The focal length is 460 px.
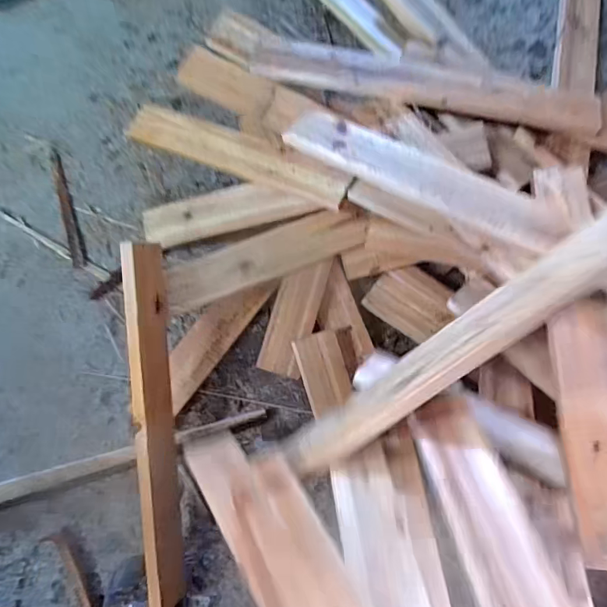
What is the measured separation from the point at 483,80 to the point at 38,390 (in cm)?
77.8

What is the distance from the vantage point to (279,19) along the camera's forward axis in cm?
75.3

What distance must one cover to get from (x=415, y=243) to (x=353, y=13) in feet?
1.269

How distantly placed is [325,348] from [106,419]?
34.2 centimetres

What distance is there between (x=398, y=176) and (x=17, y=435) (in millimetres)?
660

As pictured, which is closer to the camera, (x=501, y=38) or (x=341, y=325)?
(x=341, y=325)

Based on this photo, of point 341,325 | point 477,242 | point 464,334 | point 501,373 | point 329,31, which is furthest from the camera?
point 329,31

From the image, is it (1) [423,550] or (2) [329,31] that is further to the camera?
(2) [329,31]

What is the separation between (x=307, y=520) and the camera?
17.14 inches

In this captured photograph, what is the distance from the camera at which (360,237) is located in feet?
2.099

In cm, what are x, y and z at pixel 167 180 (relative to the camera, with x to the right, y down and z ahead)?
(-21.4, -19.4, 72.0)

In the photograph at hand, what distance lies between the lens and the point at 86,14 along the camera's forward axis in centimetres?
73.5

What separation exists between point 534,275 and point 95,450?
2.031 feet

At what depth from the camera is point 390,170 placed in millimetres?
570

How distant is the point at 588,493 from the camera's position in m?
0.424

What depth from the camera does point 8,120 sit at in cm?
71.1

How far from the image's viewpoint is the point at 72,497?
658mm

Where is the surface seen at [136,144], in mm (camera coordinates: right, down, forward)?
(-266, -253, 729)

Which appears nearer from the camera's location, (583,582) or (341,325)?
(583,582)

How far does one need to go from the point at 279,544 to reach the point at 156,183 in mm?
546

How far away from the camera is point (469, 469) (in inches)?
16.62

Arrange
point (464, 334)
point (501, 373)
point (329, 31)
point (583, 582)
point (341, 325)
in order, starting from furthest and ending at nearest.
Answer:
point (329, 31) → point (341, 325) → point (501, 373) → point (464, 334) → point (583, 582)

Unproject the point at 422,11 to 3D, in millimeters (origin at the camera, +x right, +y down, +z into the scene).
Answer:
(180, -445, 696)
